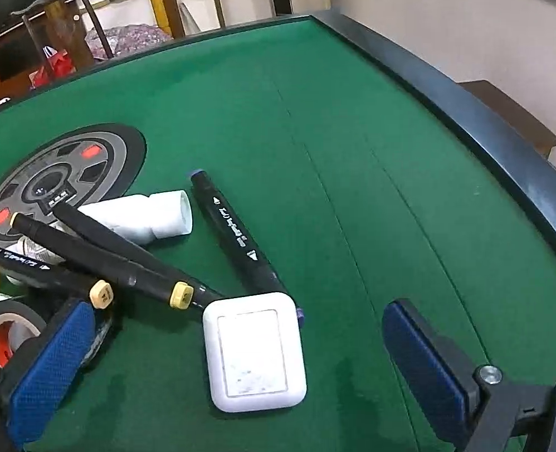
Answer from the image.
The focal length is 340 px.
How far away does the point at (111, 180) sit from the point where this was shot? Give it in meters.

Approx. 0.280 meters

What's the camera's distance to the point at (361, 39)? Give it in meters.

Approx. 0.440 meters

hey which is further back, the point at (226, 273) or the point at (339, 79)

The point at (339, 79)

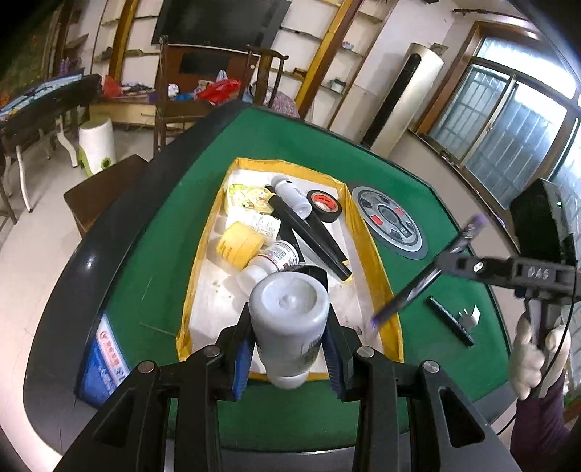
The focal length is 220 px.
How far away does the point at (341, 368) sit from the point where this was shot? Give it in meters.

Approx. 0.068 meters

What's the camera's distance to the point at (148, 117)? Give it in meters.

Approx. 1.470 meters

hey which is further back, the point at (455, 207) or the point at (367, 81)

The point at (367, 81)

